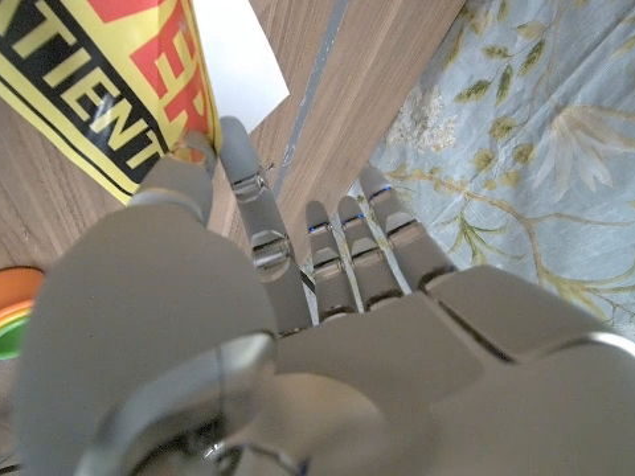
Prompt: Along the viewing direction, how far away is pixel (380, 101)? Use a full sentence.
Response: Pixel (380, 101) appears at a camera distance of 45.3 cm.

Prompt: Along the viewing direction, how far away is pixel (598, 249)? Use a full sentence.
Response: Pixel (598, 249) appears at a camera distance of 40.7 cm.

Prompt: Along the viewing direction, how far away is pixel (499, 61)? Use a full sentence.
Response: Pixel (499, 61) appears at a camera distance of 40.5 cm.

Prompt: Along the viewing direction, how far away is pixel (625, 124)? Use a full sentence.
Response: Pixel (625, 124) appears at a camera distance of 34.2 cm.

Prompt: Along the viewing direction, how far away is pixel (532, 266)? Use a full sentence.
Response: Pixel (532, 266) appears at a camera distance of 47.8 cm.

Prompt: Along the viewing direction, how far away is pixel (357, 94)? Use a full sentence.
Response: Pixel (357, 94) appears at a camera distance of 39.4 cm.

